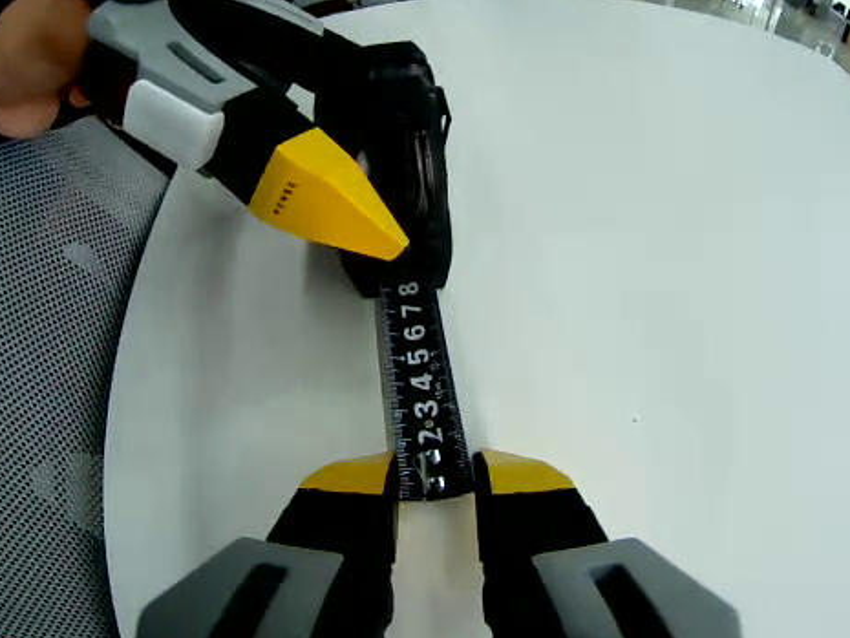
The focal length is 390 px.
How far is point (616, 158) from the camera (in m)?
0.203
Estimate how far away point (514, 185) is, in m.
0.195
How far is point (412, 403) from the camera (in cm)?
11.7
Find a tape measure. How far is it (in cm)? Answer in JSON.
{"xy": [434, 463], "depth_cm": 10.5}
